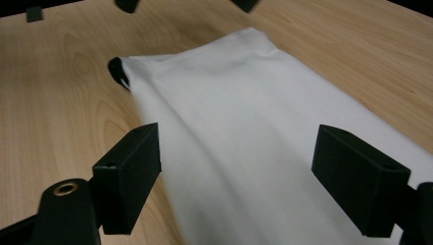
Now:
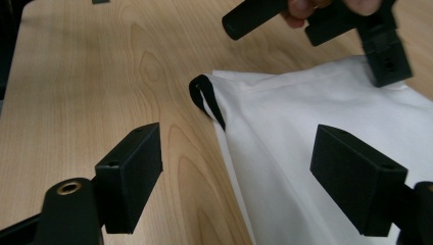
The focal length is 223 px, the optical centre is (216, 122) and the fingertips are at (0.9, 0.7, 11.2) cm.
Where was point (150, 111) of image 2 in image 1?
[82, 95]
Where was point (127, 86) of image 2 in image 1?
[61, 80]
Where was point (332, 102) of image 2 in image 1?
[227, 69]
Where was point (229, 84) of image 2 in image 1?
[142, 63]
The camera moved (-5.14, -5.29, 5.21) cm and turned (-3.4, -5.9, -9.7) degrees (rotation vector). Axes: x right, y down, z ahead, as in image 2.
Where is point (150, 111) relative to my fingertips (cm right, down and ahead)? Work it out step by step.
Match in image 1: (82, 95)
Lens distortion: small
With the camera's turn undone = (82, 95) rotated by (3.4, 5.9, 9.7) degrees = (117, 64)
Disparity in y = 64 - 111 = -47 px
Pixels from centre = 64 - 122 = -58 px
Depth = (focal length * move down - pixels from centre * move ahead) / disparity = (223 * (-5.29) - (-58) * 5.21) / (-47) = (-1179.67 - (-302.18)) / (-47) = -877.49 / (-47) = 18.7 cm
Right of the camera = (x - centre x) * depth / focal length = (150 - 216) * 18.7 / 223 = -5.5 cm
Down from the camera = (y - centre y) * depth / focal length = (111 - 122) * 18.7 / 223 = -0.9 cm
From the fingertips = (right, down, depth) - fingertips = (-5.5, -0.9, 18.7) - (0.9, 0.7, 11.2) = (-6.4, -1.6, 7.5) cm
Between the fingers? no
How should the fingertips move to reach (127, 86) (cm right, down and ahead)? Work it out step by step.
Match in image 1: (61, 80)
Lens distortion: small
With the camera's turn undone = (61, 80) rotated by (3.4, 5.9, 9.7) degrees = (100, 47)
Disparity in y = 47 - 86 = -39 px
Pixels from centre = 47 - 122 = -75 px
Depth = (focal length * move down - pixels from centre * move ahead) / disparity = (223 * (-5.29) - (-75) * 5.21) / (-39) = (-1179.67 - (-390.75)) / (-39) = -788.92 / (-39) = 20.2 cm
Right of the camera = (x - centre x) * depth / focal length = (127 - 216) * 20.2 / 223 = -8.1 cm
Down from the camera = (y - centre y) * depth / focal length = (86 - 122) * 20.2 / 223 = -3.3 cm
From the fingertips = (right, down, depth) - fingertips = (-8.1, -3.3, 20.2) - (0.9, 0.7, 11.2) = (-9.0, -4.0, 9.0) cm
Between the fingers? no
